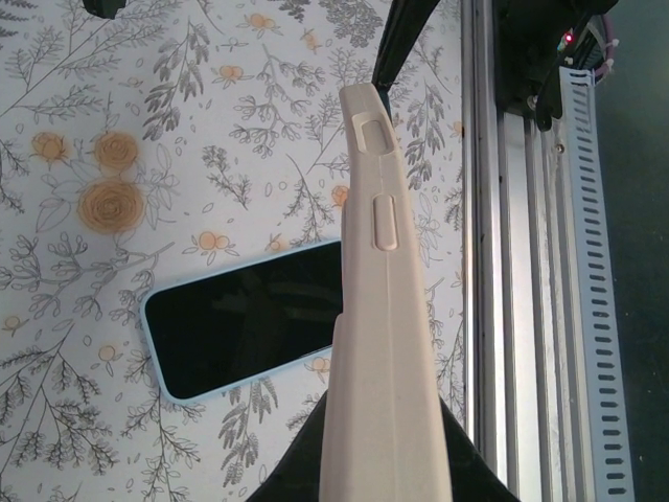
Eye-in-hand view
distance from camera to point column 455, row 110 = 40.7 cm.
camera depth of point column 629, row 136 = 45.1 cm.
nearer to lens (point column 558, row 461 / point column 544, row 39) = Point column 558, row 461.
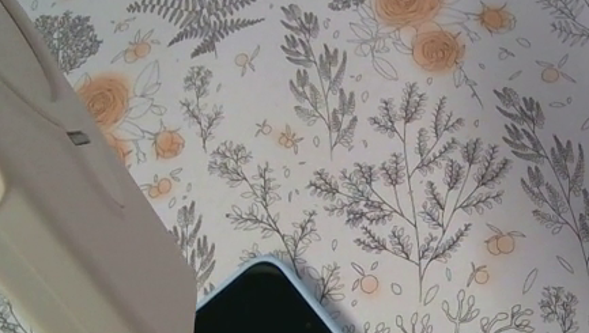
distance from camera to point column 295, row 260 = 30.1 cm.
camera depth of point column 475, row 169 = 29.1 cm.
nearer to lens (point column 0, row 229 / point column 455, row 242) = Point column 0, row 229.
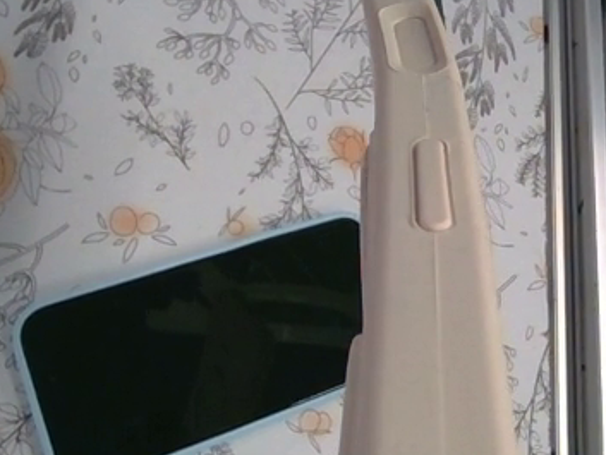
distance from camera to point column 134, row 210 = 32.9 cm.
camera depth of point column 196, row 88 = 34.9 cm.
nearer to lens (point column 157, row 447 / point column 227, row 66) = Point column 157, row 447.
